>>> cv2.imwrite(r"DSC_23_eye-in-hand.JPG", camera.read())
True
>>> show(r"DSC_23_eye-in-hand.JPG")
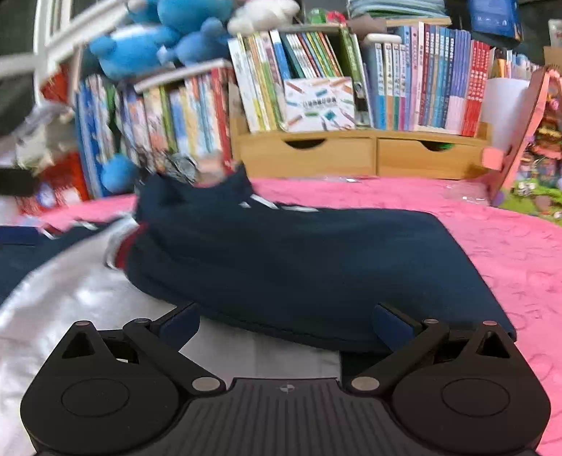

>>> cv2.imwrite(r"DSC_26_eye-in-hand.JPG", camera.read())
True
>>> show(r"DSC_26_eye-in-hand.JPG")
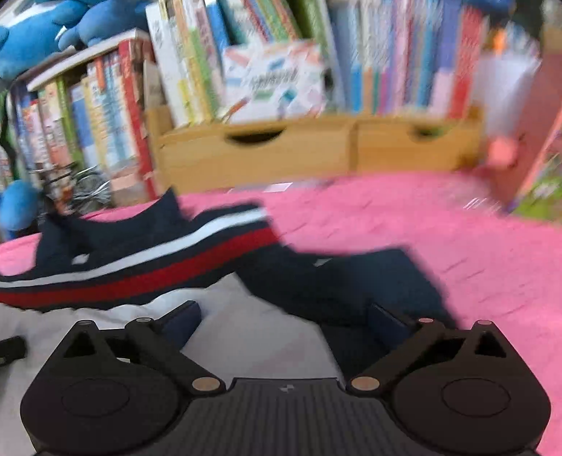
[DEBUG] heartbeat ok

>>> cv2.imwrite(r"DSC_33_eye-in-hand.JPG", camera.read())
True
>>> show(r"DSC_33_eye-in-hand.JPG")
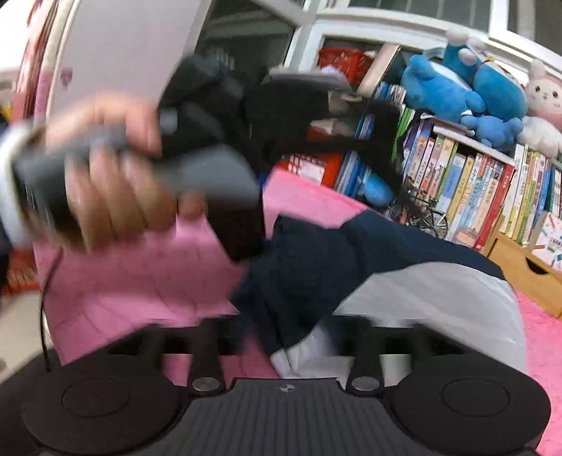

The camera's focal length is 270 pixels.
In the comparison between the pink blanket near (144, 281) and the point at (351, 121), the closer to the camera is the point at (351, 121).
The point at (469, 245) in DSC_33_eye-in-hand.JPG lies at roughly 18.8 inches from the camera.
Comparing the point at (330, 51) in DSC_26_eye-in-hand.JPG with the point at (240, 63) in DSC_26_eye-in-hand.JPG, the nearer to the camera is the point at (240, 63) in DSC_26_eye-in-hand.JPG.
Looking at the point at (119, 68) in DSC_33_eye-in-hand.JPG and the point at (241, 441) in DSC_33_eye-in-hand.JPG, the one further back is the point at (119, 68) in DSC_33_eye-in-hand.JPG.
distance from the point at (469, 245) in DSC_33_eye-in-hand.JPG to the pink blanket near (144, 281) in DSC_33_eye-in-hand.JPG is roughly 23.0 inches
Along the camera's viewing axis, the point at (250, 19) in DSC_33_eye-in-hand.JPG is 24.4 inches out.
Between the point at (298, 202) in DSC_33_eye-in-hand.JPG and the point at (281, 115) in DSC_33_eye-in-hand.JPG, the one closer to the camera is the point at (281, 115) in DSC_33_eye-in-hand.JPG.
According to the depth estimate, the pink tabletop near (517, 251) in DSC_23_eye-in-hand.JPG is 8.6 inches from the camera.
